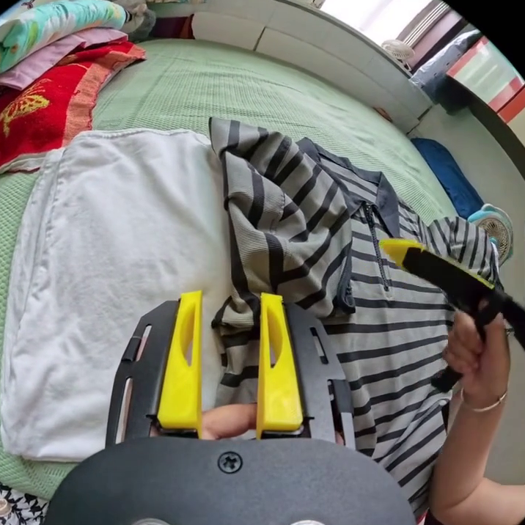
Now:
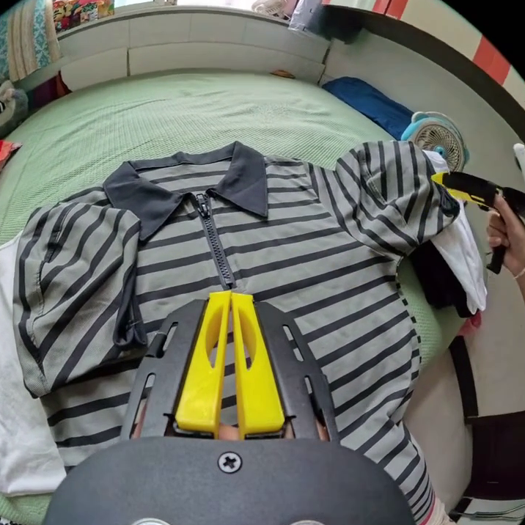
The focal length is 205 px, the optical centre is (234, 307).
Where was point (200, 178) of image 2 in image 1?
[361, 189]
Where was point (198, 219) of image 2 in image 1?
[367, 225]
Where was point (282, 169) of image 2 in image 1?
[403, 210]
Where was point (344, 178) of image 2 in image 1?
[437, 237]
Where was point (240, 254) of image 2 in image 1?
[388, 265]
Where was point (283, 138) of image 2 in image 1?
[399, 183]
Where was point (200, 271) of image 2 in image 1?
[370, 265]
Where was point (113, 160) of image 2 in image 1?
[283, 128]
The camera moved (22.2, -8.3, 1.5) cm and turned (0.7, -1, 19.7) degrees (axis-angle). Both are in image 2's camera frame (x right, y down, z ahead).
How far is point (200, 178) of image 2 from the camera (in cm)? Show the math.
Same point in image 1: (361, 189)
Lens distortion: too large to triangulate
Estimated depth: about 30.7 cm
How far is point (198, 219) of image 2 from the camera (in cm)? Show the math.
Same point in image 1: (367, 225)
Lens distortion: too large to triangulate
Estimated depth: about 27.9 cm
